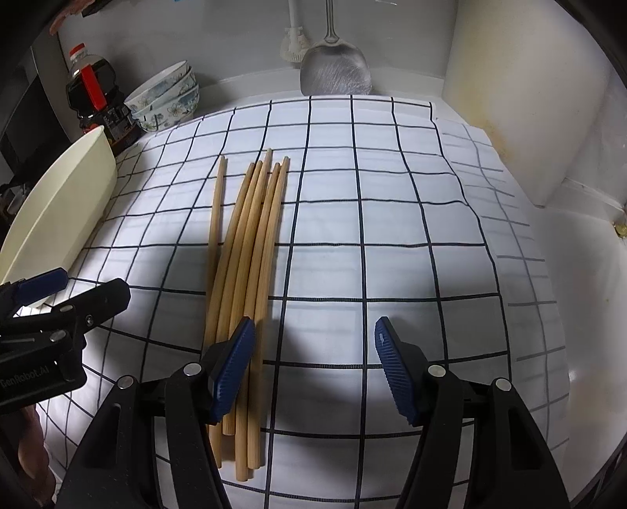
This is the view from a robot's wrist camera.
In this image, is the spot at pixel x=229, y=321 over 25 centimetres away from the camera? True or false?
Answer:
false
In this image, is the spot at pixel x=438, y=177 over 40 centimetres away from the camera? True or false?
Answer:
false
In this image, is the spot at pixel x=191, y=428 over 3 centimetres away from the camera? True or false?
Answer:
true
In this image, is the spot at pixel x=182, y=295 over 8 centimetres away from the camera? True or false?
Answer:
true
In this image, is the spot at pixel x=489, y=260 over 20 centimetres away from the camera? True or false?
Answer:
false
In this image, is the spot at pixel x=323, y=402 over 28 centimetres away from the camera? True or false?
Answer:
false
